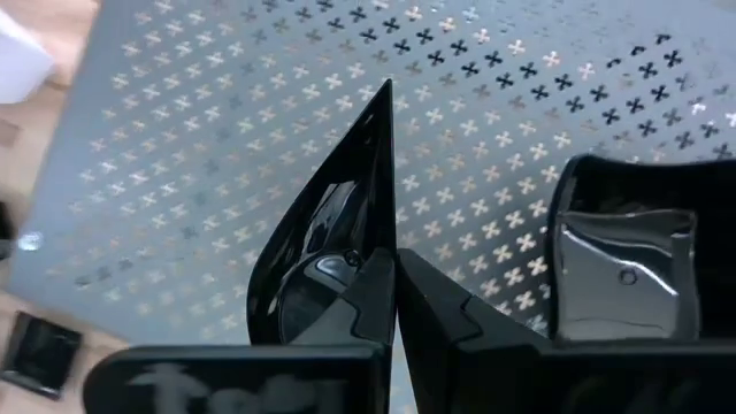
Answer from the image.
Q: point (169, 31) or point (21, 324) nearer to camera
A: point (169, 31)
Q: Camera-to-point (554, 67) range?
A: approx. 16.5 cm
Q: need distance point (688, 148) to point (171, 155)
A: approx. 23.0 cm
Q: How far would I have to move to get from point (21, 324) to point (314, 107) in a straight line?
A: approx. 35.6 cm
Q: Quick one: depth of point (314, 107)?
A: approx. 17.0 cm
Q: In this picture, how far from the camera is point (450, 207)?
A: approx. 16.7 cm
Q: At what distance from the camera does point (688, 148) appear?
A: approx. 16.1 cm
